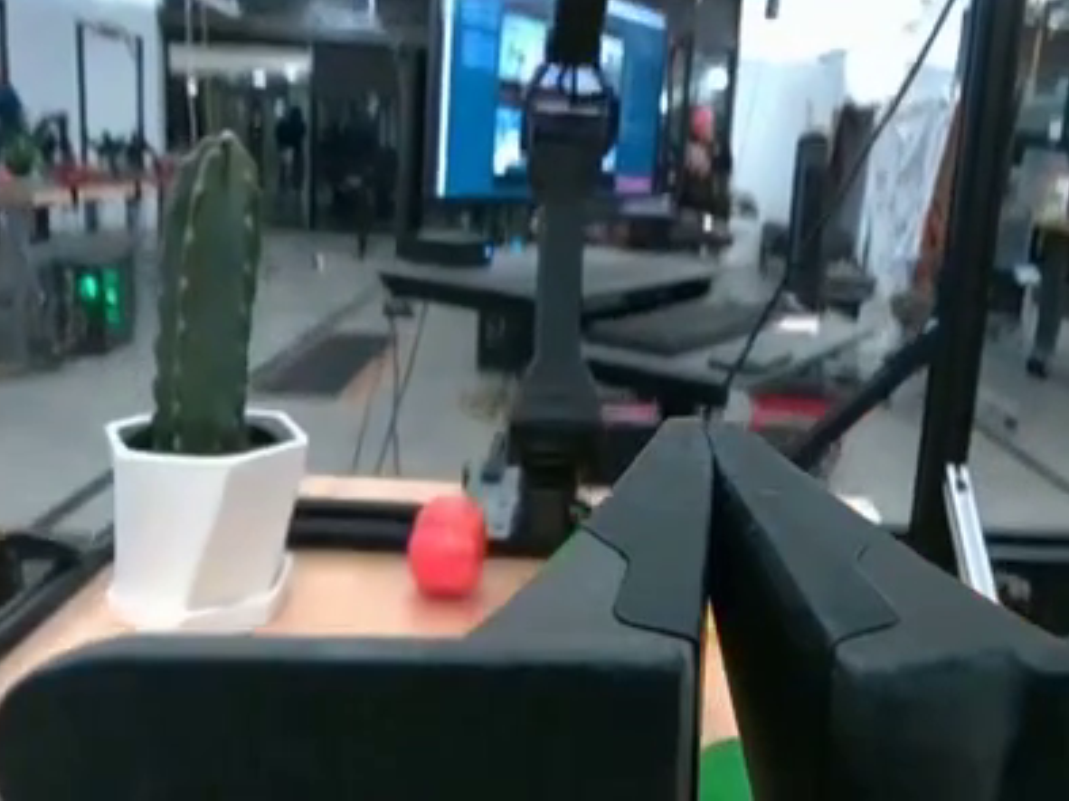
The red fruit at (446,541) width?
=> 2.3 inches
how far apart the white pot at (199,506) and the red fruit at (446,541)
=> 7.2 inches
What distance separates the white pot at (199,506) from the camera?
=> 23.5 inches
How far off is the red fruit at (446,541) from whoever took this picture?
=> 27.1 inches
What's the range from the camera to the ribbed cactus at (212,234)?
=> 23.7 inches
